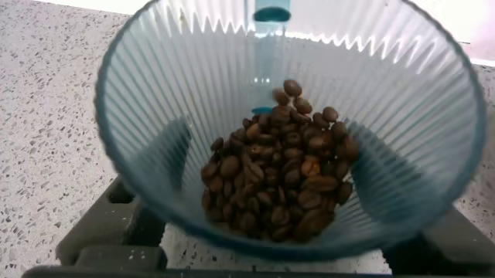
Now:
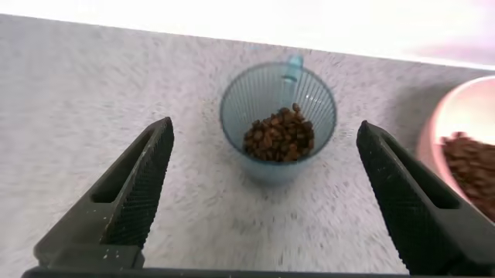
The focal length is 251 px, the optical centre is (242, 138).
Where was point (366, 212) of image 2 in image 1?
out of view
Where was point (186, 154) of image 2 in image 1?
[89, 199]
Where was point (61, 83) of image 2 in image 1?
out of view
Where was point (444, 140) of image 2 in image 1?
out of view
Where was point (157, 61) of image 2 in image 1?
[81, 47]
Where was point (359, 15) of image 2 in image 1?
out of view
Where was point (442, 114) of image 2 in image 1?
out of view
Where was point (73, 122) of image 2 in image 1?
out of view
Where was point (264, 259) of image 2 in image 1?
out of view
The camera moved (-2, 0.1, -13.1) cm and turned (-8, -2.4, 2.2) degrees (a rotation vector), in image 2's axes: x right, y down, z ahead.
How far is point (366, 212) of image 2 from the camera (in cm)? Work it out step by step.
Match in image 1: out of view, so can't triangulate
Depth by eye ≈ 25.2 cm
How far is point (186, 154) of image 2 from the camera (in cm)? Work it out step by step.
Match in image 1: (89, 199)
Lens distortion: small
Without the rotation = (89, 199) rotated by (8, 2.4, -2.2) degrees = (108, 167)
Disparity in x = 108 - 186 = -78 px
Pixels from centre = 108 - 242 = -134 px
Depth = (focal length · move right - pixels from centre · move ahead) / disparity = (251 · (-2) - (-134) · (-13.1)) / (-78) = (-502 - 1755.4) / (-78) = -2257.4 / (-78) = 28.9 cm
